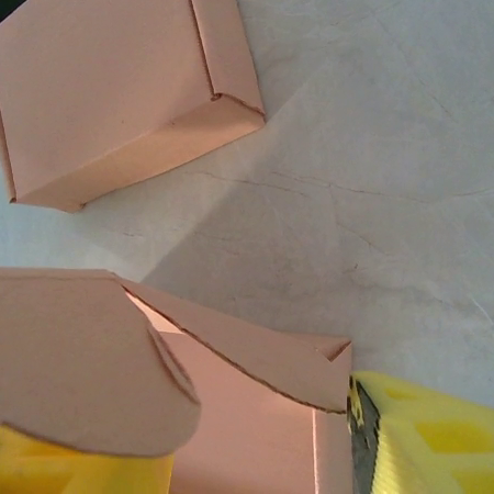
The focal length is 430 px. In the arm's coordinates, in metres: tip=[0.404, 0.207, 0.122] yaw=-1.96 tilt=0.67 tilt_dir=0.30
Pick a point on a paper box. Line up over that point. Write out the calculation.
Paper box: pixel (250, 412)
Going straight down, the gripper lands at: (371, 318)
Gap right in the picture ≈ -0.062 m
Gap up in the picture ≈ -0.051 m
Picture right, in the arm's axes = (cos(yaw), sin(yaw)) = (cos(-1.96), sin(-1.96)) = (-0.379, -0.925)
Picture up, in the arm's axes = (-sin(yaw), cos(yaw)) = (0.925, -0.379)
Move = gap right * picture right + gap up * picture up = -0.062 * (-0.379, -0.925) + (-0.051) * (0.925, -0.379) = (-0.024, 0.077) m
Goal = tip + move = (0.404, 0.207) + (-0.024, 0.077) = (0.380, 0.284) m
Distance to move = sqrt((-0.024)^2 + 0.077^2) = 0.081 m
Lined up before the move (within 0.02 m)? 0.081 >= 0.02, so no
